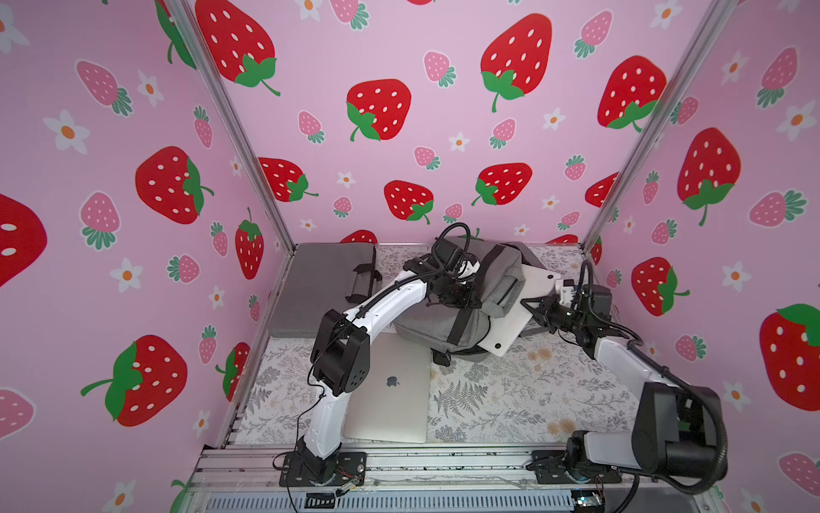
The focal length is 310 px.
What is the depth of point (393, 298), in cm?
59.1
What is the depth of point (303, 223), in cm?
118.7
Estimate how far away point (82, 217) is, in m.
0.508
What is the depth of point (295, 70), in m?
0.815
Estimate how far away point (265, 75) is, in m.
0.812
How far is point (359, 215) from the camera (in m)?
1.174
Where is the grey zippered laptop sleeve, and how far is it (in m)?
(316, 275), 1.088 m
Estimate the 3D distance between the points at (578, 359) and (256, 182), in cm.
115.2
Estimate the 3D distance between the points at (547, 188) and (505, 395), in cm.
70.4
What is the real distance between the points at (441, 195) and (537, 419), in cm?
76.0
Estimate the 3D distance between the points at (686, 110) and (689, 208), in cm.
26.0
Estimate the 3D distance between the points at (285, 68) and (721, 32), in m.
1.044
